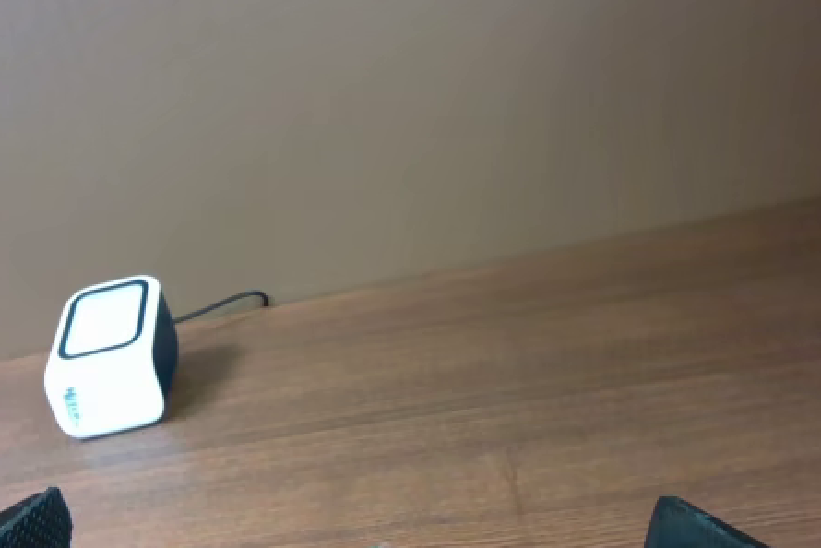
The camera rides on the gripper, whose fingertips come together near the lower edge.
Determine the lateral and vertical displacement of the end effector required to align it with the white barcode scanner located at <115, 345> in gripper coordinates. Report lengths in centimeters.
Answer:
left 19.4 centimeters; down 15.5 centimeters
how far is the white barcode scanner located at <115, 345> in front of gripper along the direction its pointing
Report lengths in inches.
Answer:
approximately 13.5 inches
